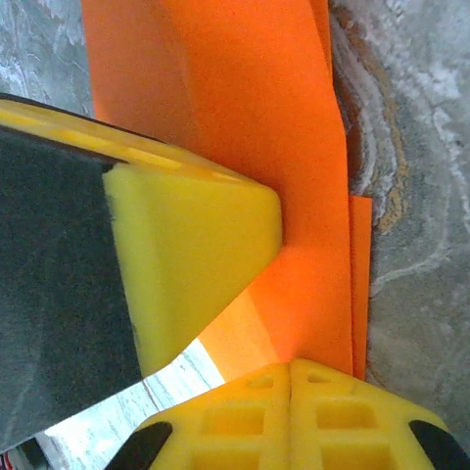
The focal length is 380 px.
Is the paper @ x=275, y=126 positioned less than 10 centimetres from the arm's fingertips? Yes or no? yes
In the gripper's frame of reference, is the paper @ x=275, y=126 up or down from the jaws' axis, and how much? up by 5.8 centimetres
